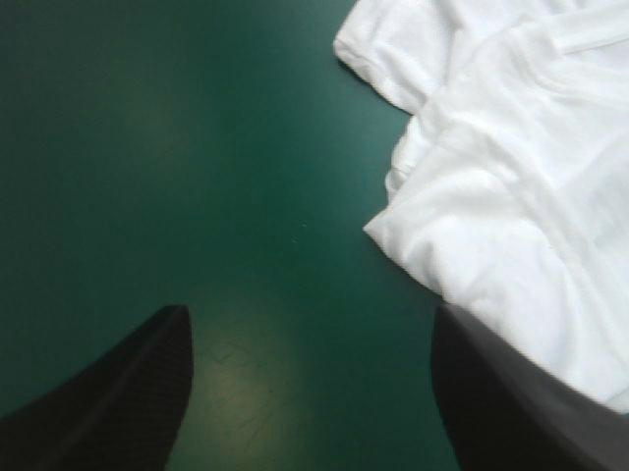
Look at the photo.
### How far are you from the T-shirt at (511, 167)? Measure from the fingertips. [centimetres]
22.0 cm

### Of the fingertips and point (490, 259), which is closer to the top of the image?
point (490, 259)

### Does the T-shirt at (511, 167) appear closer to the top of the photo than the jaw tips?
yes

